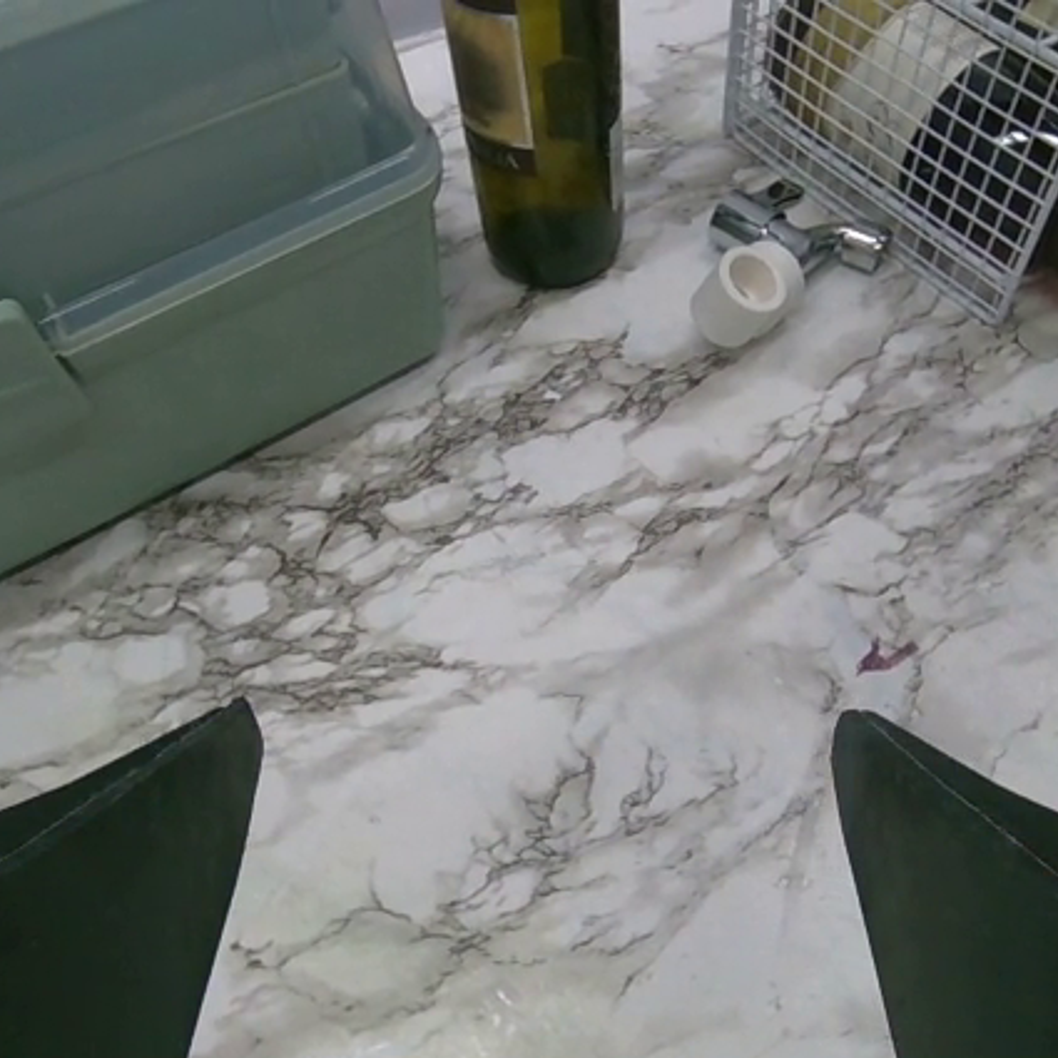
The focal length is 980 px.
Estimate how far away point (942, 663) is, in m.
0.394
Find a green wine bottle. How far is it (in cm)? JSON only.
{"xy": [543, 128], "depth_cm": 42.2}
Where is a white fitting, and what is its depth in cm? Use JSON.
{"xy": [767, 262], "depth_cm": 43.7}
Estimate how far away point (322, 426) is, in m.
0.469
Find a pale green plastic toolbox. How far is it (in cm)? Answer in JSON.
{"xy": [36, 299], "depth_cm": 34.4}
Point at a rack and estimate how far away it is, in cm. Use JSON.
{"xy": [904, 138], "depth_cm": 46.7}
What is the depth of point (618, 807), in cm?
37.2
